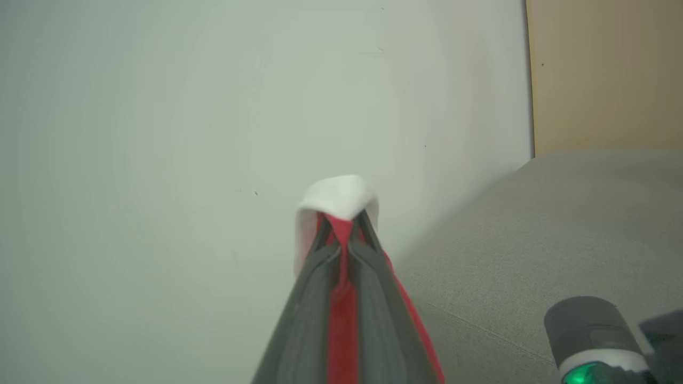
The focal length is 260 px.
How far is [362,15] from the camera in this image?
628 millimetres

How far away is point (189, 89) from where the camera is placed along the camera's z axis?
17.44 inches

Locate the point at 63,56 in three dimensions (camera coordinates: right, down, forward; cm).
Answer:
(-39.9, -21.1, 33.9)

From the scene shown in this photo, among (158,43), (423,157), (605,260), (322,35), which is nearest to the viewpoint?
(158,43)

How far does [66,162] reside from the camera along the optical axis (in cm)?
35.9

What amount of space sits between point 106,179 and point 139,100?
5.33 inches

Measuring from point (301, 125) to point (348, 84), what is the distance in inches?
6.61

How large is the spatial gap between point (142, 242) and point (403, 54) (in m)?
0.747

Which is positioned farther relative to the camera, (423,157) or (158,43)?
(423,157)

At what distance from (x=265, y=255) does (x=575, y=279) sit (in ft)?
1.955

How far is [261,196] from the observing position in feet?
1.801

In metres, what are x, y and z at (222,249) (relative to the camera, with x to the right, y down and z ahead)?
(-0.238, 0.090, 0.512)

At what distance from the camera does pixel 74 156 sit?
36.3cm

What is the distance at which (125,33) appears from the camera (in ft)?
1.238

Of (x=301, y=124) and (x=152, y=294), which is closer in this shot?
(x=152, y=294)

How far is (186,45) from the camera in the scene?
43.0cm

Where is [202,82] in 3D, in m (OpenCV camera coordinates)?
(-0.250, -0.217, 0.454)

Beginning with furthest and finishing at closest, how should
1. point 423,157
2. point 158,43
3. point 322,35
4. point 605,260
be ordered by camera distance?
point 423,157 → point 322,35 → point 605,260 → point 158,43

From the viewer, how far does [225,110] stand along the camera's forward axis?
1.588ft

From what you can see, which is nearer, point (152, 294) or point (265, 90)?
point (152, 294)

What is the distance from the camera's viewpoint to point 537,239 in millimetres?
570

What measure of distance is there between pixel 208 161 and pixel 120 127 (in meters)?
0.139

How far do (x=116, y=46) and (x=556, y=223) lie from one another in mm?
900
